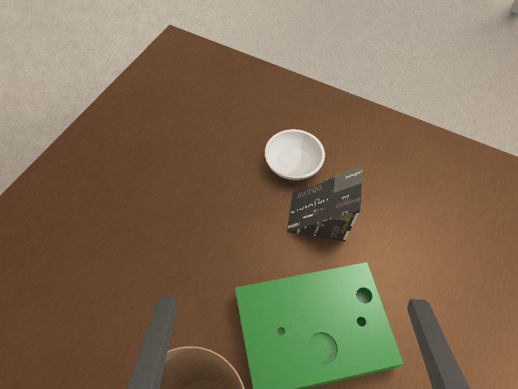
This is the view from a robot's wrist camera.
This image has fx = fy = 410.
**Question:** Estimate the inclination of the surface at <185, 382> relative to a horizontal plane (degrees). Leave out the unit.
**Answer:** 81

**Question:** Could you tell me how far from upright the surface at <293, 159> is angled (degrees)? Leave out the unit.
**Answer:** 90

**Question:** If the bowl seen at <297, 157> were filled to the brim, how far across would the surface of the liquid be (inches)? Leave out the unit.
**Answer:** 3

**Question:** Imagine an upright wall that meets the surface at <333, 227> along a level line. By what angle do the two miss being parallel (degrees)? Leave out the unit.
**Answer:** 0

